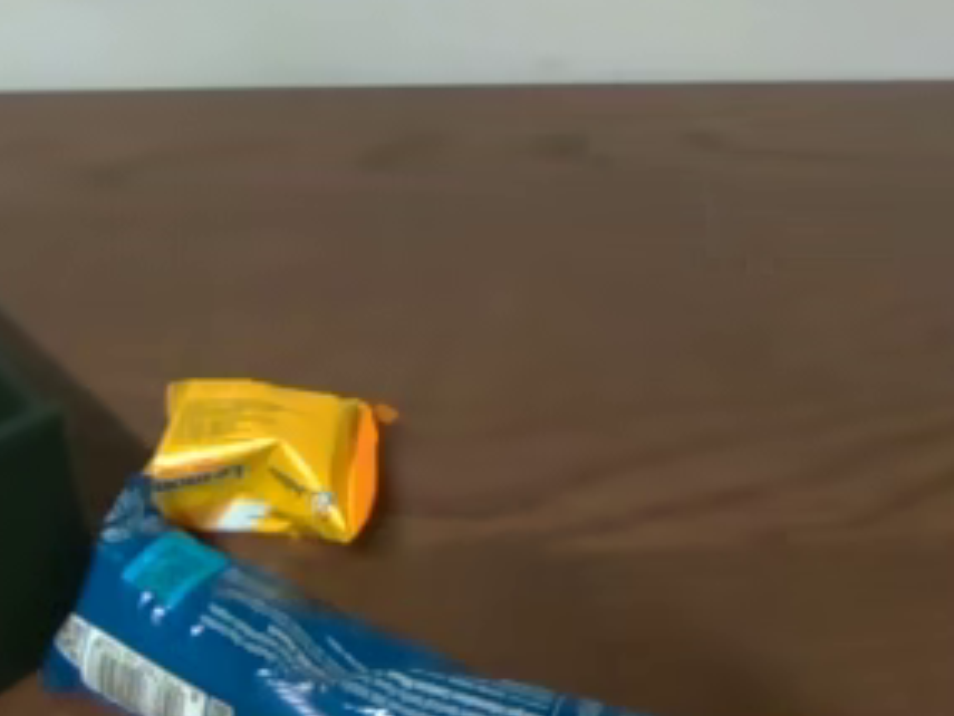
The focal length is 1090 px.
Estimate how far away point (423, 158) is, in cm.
53.2
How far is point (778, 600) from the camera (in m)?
0.302
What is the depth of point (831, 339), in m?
0.405
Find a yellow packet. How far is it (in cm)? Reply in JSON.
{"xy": [259, 470], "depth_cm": 30.8}
